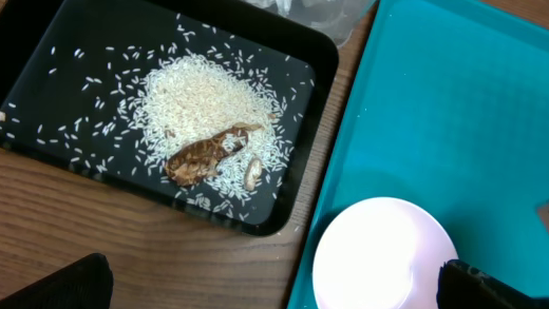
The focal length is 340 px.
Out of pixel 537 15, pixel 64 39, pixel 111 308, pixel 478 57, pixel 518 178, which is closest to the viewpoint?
pixel 111 308

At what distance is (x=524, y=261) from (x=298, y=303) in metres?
0.226

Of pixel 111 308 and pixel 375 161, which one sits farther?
pixel 375 161

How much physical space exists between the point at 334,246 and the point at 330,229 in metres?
0.020

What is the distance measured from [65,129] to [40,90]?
4.2cm

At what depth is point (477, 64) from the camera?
0.368 metres

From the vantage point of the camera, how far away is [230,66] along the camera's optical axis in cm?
32.3

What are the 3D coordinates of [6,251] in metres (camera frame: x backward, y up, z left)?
(-0.268, -0.076, 0.209)

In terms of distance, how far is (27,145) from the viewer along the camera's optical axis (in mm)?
284

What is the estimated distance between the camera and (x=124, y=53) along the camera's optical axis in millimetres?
312

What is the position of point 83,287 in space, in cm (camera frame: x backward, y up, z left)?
(-8.3, -3.2, 4.6)

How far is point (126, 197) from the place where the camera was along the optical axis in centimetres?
28.8

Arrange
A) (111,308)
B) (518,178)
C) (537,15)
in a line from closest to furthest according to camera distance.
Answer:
1. (111,308)
2. (518,178)
3. (537,15)

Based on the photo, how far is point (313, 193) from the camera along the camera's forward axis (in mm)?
312

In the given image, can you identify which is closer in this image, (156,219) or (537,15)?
(156,219)

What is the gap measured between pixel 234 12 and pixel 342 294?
264mm

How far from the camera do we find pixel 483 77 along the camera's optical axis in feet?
1.196

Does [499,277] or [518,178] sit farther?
[518,178]

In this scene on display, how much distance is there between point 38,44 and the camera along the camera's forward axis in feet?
0.991

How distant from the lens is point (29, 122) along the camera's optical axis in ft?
0.943

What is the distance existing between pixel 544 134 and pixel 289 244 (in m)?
0.299

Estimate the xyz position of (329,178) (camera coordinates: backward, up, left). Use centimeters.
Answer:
(-30.7, -2.2, -5.0)

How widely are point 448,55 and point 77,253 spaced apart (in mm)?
402
